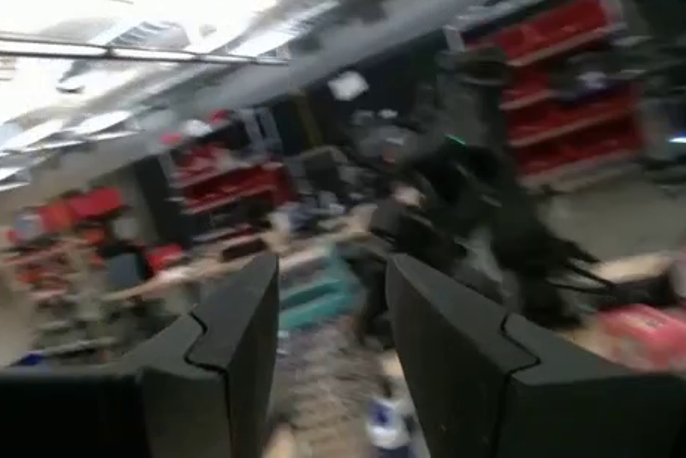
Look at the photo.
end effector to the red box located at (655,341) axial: 21.5 cm
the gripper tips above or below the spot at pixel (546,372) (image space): Above
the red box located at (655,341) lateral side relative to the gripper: Right
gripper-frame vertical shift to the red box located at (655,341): 17.9 cm down
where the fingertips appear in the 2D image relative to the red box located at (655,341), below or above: Above
